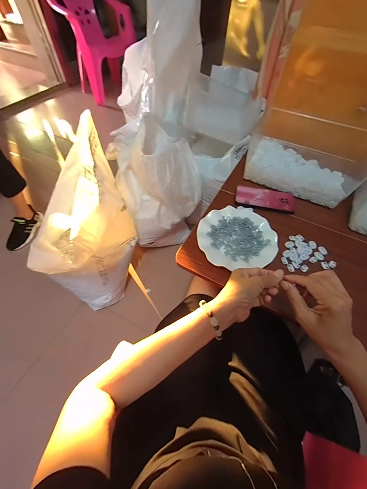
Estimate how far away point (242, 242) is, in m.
0.492
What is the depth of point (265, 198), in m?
0.586
